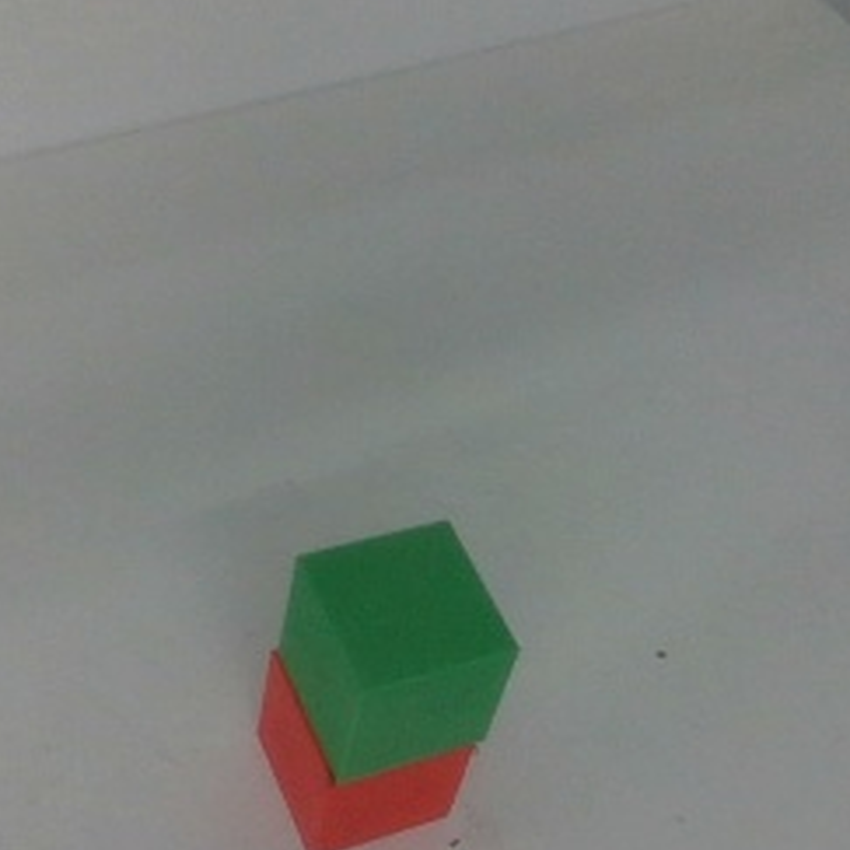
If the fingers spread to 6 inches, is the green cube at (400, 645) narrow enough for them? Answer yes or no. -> Yes
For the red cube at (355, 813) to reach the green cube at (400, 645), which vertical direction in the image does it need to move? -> Up
